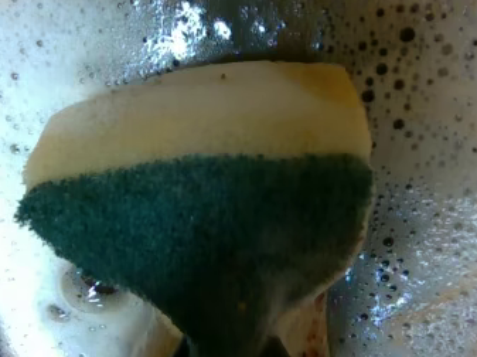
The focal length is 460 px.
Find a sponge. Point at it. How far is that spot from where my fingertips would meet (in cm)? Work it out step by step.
Where the fingertips would meet: pixel (227, 348), depth ≈ 9.5 cm
Sponge: pixel (198, 180), depth ≈ 6.9 cm
Forward = object depth - fingertip depth = 6.9 - 9.5 = -2.6 cm
Right of the fingertips ≈ -0.4 cm
Down from the fingertips ≈ -3.5 cm
Straight-line distance = √(forward² + right² + down²) = √((-2.6)² + (-0.4)² + (-3.5)²) = 4.4 cm
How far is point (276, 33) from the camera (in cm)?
8.6
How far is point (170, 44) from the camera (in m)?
0.09
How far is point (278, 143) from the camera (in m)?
0.07
